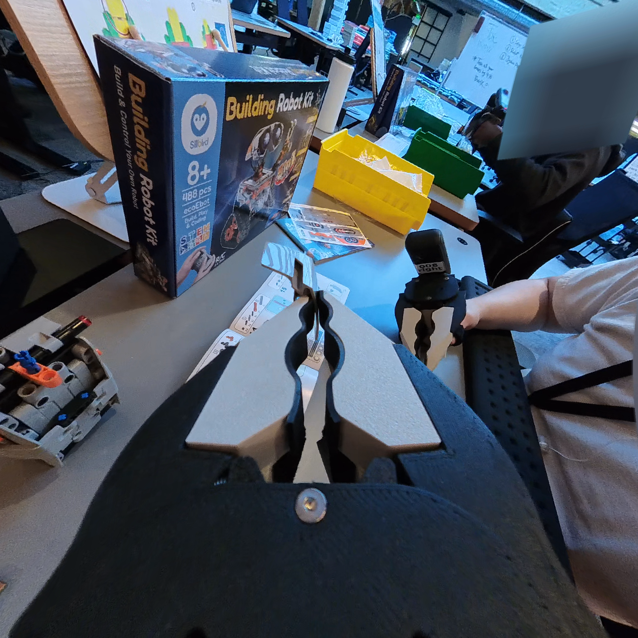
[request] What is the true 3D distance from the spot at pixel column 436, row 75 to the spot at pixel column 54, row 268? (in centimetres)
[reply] Roughly 496.7 cm.
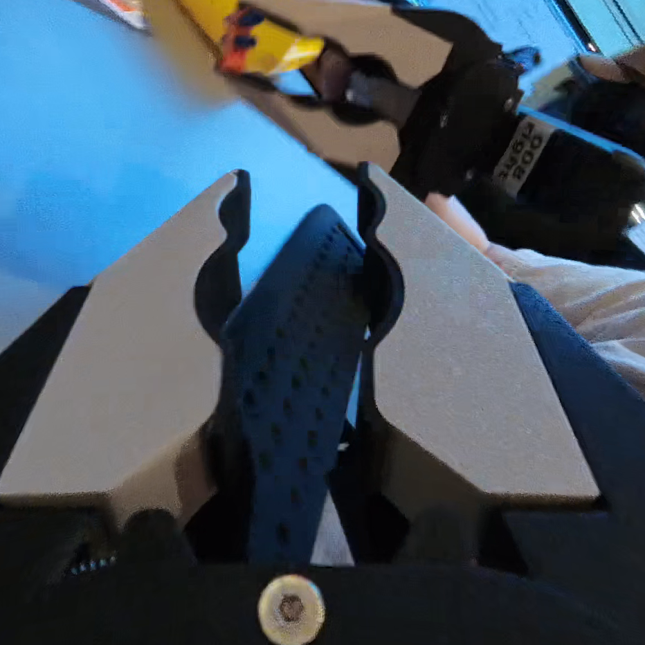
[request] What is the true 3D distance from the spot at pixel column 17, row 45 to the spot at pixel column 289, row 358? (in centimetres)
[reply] Roughly 25.3 cm.
